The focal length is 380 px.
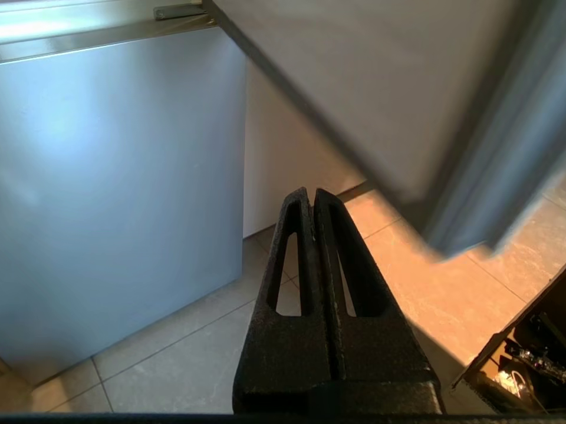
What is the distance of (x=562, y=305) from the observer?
1.050 meters

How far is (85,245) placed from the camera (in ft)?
2.441

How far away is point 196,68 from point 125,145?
185 mm

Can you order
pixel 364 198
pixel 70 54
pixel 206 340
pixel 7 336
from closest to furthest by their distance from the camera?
pixel 70 54 → pixel 7 336 → pixel 206 340 → pixel 364 198

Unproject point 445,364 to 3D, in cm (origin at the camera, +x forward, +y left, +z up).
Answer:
(106.5, -45.7, -43.1)

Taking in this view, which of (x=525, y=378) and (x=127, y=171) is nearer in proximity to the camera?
(x=127, y=171)

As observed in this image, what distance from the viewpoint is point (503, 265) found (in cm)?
132.2

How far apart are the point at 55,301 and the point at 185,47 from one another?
582 millimetres

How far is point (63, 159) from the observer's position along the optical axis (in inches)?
24.25

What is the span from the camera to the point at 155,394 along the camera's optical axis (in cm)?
94.8

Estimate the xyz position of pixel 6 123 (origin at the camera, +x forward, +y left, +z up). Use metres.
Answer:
(0.534, 0.395, 0.126)

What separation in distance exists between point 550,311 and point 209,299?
0.991m

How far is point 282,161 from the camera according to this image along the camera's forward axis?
3.534ft

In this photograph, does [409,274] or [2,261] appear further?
[409,274]

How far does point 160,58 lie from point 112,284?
0.516 m

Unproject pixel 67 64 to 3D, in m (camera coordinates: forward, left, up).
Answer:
(0.534, 0.307, 0.210)

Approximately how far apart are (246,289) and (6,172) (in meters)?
0.752

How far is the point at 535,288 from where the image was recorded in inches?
50.06

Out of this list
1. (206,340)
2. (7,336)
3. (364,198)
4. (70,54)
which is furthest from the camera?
(364,198)

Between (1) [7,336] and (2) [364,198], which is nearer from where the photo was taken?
(1) [7,336]

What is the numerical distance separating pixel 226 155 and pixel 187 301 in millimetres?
472

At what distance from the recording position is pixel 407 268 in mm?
1292

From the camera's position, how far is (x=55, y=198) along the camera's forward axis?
648mm
